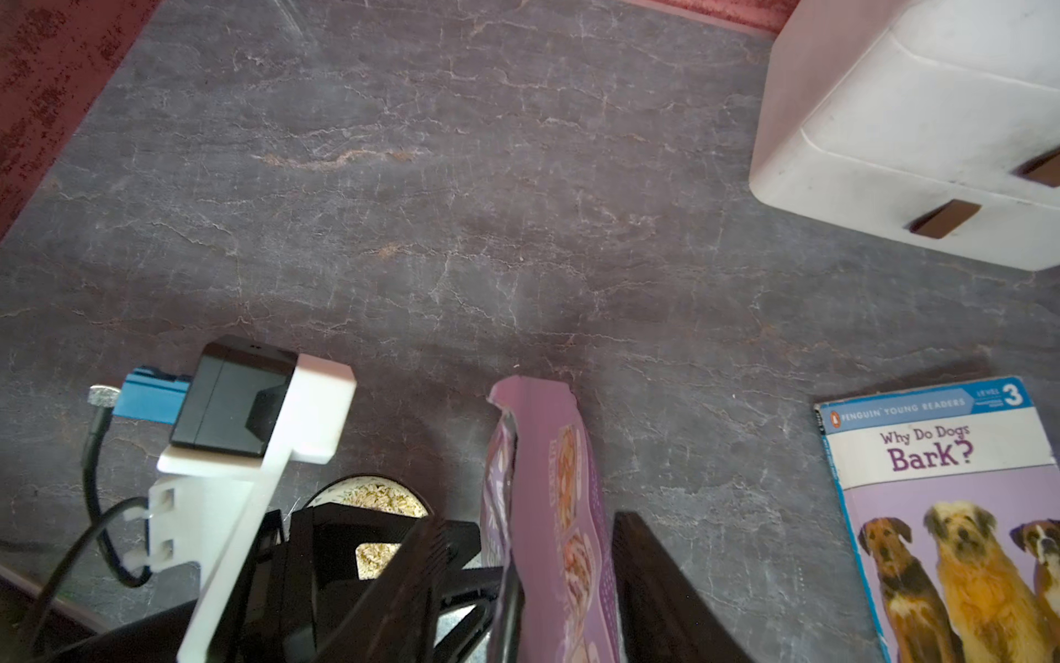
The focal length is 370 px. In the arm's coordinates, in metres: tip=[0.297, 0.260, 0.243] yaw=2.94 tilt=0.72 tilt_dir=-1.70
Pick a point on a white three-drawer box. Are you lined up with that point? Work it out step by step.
White three-drawer box: at (917, 114)
Going straight down, the gripper lands at: (542, 460)
Gap right in the picture ≈ 0.247 m
Gap up in the picture ≈ 0.212 m
Picture right, in the arm's axes = (cos(yaw), sin(yaw)) = (cos(2.94), sin(2.94)) = (-0.980, 0.200)
Picture up, in the arm's axes = (-sin(yaw), cos(yaw)) = (-0.200, -0.980)
Move = gap right × picture right + gap up × picture up = 0.247 × (-0.980, 0.200) + 0.212 × (-0.200, -0.980) = (-0.284, -0.158) m
Target = tip + move = (0.297, 0.260) + (-0.284, -0.158) = (0.013, 0.102) m
Length of the move = √((-0.284)² + (-0.158)²) = 0.325 m
Lined up (within 0.02 m)? 0.325 ≥ 0.02, so no
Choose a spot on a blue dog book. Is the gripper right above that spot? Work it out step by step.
Blue dog book: at (947, 517)
Going straight down, the gripper lands at: (542, 460)
Gap right in the picture ≈ 0.313 m
Gap up in the picture ≈ -0.034 m
Picture right, in the arm's axes = (cos(yaw), sin(yaw)) = (cos(2.94), sin(2.94)) = (-0.980, 0.200)
Picture up, in the arm's axes = (-sin(yaw), cos(yaw)) = (-0.200, -0.980)
Move = gap right × picture right + gap up × picture up = 0.313 × (-0.980, 0.200) + (-0.034) × (-0.200, -0.980) = (-0.300, 0.096) m
Target = tip + move = (0.297, 0.260) + (-0.300, 0.096) = (-0.003, 0.356) m
Length of the move = √((-0.300)² + 0.096²) = 0.315 m
Lined up (within 0.02 m)? 0.315 ≥ 0.02, so no
